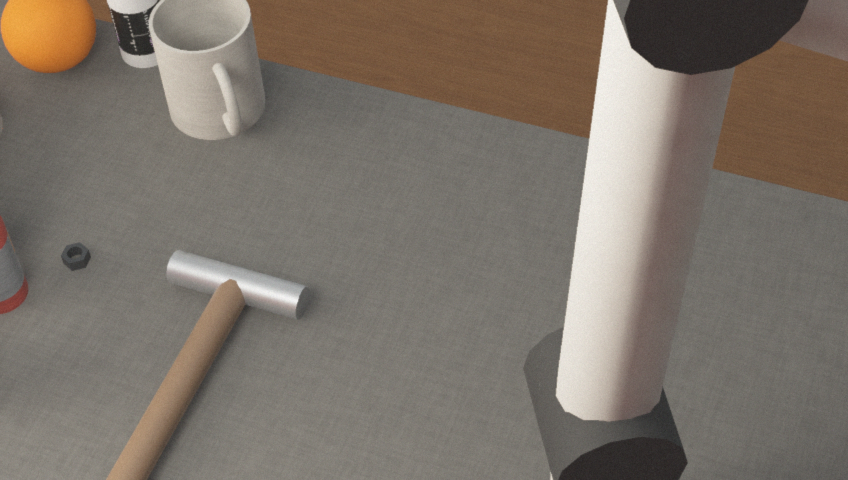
Operator: Can you tell how far point (9,7) is from the camera in m?
Robot: 1.34 meters
Operator: Can you tell how far the hammer @ (202,347) is from the camera in m?
Robot: 1.15 meters
Operator: Can you tell how far the nut @ (74,251) is from the camera in m?
Robot: 1.24 meters
Operator: Can you tell how far the mug @ (209,77) is from the camera in m?
Robot: 1.27 meters
